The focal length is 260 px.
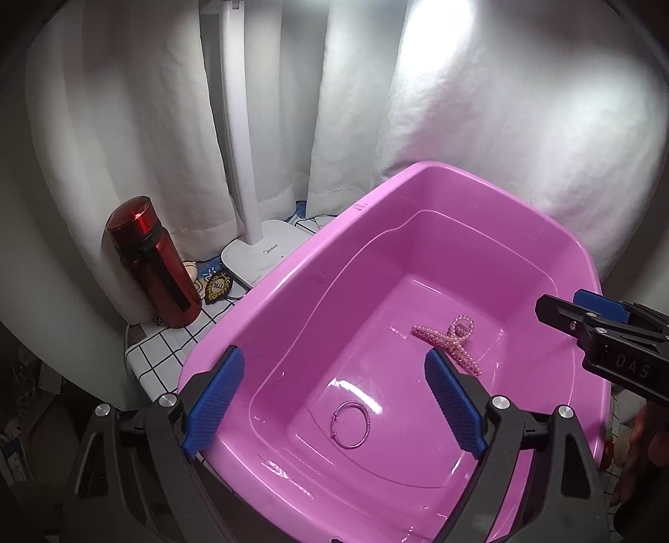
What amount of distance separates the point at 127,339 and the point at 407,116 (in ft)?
1.64

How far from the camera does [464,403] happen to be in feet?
0.24

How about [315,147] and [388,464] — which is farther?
[315,147]

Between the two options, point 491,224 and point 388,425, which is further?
point 491,224

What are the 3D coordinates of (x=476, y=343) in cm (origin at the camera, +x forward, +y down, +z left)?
(32.4, 9.2, -20.5)

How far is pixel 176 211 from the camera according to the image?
1.086ft

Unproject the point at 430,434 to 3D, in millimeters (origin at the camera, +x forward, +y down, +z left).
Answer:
(245, 180, -110)

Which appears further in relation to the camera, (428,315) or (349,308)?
(428,315)

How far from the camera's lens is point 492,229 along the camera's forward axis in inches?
11.09

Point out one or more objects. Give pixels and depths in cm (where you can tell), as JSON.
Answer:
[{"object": "desk lamp", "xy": [268, 256], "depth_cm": 39.8}, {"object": "counter", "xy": [163, 351], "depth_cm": 29.0}, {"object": "thin silver wire bangle", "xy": [350, 424]}, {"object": "black band", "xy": [153, 262]}, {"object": "glossy pink plastic tub", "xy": [481, 184], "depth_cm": 26.0}]

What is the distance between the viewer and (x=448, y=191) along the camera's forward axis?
0.944 feet

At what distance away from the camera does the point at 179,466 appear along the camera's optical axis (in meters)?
0.04

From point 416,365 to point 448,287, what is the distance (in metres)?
0.14

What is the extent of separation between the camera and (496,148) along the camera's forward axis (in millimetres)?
256

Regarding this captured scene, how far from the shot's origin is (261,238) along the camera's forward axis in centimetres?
41.7

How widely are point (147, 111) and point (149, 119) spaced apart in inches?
0.49

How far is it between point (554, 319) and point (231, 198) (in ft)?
1.32

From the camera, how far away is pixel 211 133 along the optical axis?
25.9 centimetres
